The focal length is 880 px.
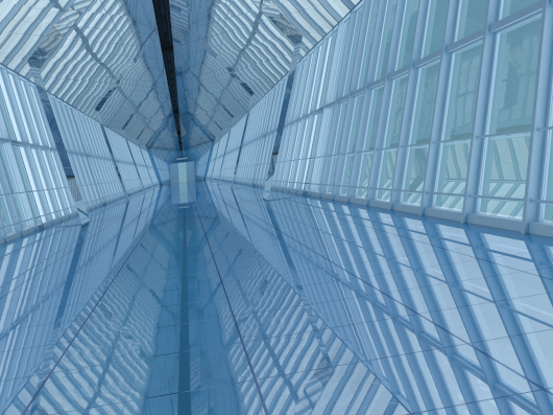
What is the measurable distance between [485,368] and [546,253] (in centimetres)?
352

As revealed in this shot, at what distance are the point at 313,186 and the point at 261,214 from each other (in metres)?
6.65

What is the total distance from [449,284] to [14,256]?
10294 mm

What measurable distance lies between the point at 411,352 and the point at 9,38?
1753 cm

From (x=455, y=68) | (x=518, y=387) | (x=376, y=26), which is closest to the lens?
(x=518, y=387)

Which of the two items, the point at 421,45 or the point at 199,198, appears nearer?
the point at 421,45

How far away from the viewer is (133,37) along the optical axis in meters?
18.4

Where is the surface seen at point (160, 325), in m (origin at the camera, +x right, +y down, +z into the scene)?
(-0.74, 0.70, 6.53)

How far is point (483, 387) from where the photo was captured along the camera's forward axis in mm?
3873

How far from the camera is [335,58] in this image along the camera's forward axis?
24915mm

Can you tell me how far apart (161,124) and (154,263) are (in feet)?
141

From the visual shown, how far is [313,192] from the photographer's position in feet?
80.0

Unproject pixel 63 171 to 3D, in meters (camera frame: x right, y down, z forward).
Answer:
(-5.53, -0.97, 24.82)

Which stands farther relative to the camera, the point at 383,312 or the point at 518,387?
the point at 383,312

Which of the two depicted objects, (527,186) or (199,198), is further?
(199,198)

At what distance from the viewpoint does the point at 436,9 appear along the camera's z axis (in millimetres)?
29825

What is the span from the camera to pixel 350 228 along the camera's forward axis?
12.4 meters

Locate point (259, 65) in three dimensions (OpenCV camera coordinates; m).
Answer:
(-0.66, -4.54, 30.58)

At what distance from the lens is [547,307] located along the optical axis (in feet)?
17.2

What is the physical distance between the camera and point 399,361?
4523 mm

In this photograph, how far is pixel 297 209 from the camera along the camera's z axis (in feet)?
61.3

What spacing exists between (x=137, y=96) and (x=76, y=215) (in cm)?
992

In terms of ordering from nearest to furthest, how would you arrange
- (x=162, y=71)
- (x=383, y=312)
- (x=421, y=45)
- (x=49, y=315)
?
(x=383, y=312)
(x=49, y=315)
(x=421, y=45)
(x=162, y=71)
